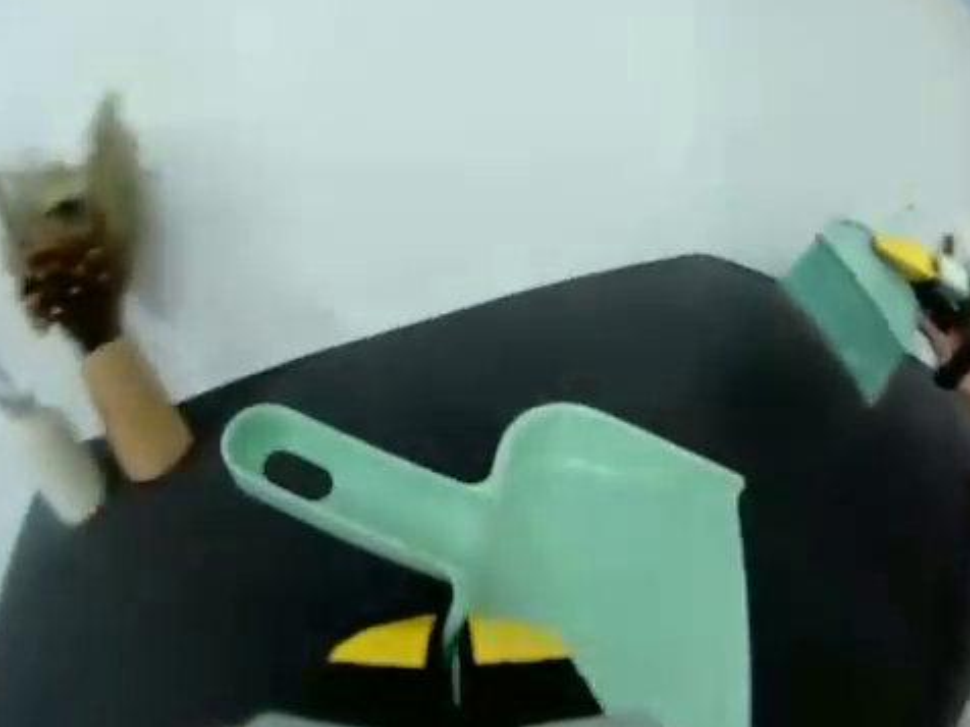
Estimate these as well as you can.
[request] If the camera faces along -z, as in OpenGL, which would have the larger z coordinate, the tan vase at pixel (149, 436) or the green handle?
[reply] the green handle
[request] If this photo were printed on thin paper and viewed from the front, which side would the tan vase be on, left or right?
[reply] left
[request] If a lamp at the camera lit two equally pale objects, which would get more light, the tan vase or the green handle?
[reply] the green handle
[request] If the mint-green dustpan is handed over to where the tan vase sits, which way does it travel in the image, right or left?
[reply] left
[request] Does moving the mint-green dustpan leftward, as the camera sees it, eat into the gap between it and the green handle?
[reply] yes
